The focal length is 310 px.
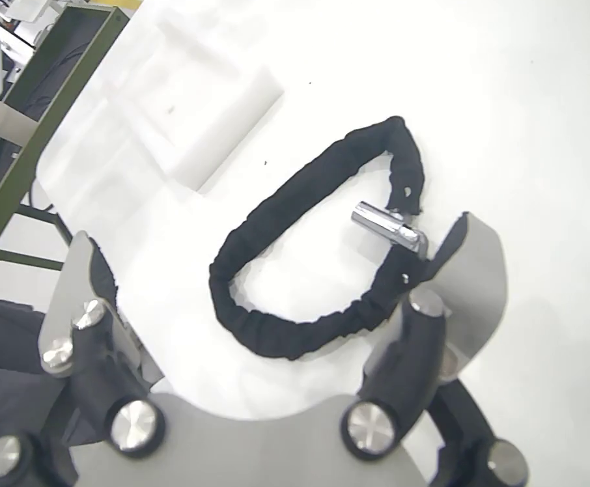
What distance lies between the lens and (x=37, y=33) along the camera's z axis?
259.1 cm

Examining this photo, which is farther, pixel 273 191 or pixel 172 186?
pixel 172 186

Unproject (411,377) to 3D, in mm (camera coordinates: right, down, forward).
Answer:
(26, 29, 73)

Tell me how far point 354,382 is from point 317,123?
239 mm

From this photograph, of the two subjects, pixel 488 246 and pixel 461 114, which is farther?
pixel 461 114

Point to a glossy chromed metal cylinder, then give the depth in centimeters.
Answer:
(385, 224), 23.1 centimeters

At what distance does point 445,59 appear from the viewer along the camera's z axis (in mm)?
282

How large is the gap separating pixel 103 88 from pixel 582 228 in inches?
25.41

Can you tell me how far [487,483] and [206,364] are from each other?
0.273 metres

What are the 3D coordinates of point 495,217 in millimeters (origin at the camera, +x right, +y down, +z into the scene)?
(147, -19, 242)

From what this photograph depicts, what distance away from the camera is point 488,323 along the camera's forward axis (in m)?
0.083

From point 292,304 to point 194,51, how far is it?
1.161ft

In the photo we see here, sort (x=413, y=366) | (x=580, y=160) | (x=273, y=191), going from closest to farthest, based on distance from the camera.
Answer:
(x=413, y=366) < (x=580, y=160) < (x=273, y=191)

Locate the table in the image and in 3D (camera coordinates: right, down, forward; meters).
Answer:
(426, 51), at (0.125, -0.181, 0.290)

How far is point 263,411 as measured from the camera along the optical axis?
0.888ft

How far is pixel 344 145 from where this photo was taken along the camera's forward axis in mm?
273

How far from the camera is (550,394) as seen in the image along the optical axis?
0.676ft

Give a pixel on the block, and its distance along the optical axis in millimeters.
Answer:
(225, 108), 311 millimeters

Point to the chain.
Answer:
(271, 342)

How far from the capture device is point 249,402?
10.93 inches

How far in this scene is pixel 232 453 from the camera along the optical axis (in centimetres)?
5.5
